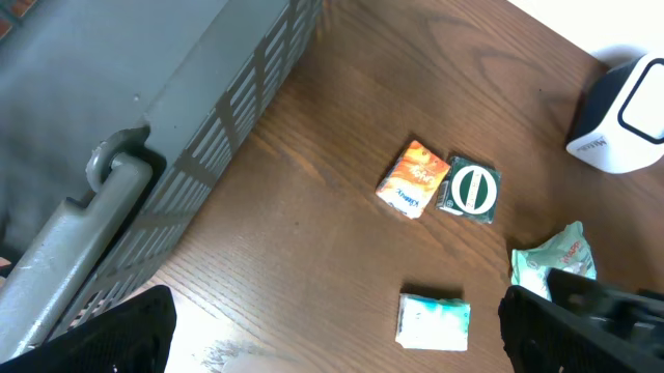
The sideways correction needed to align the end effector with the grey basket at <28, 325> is 7.8 centimetres to the left.
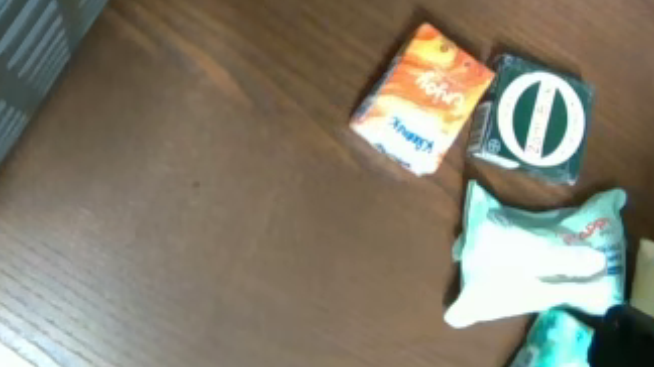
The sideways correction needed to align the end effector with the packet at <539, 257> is 15.1 centimetres to the right.
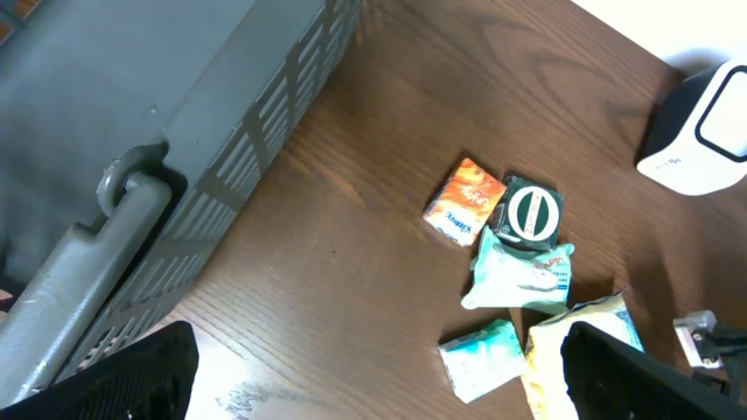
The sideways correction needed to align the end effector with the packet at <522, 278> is 14.1 centimetres to the right.
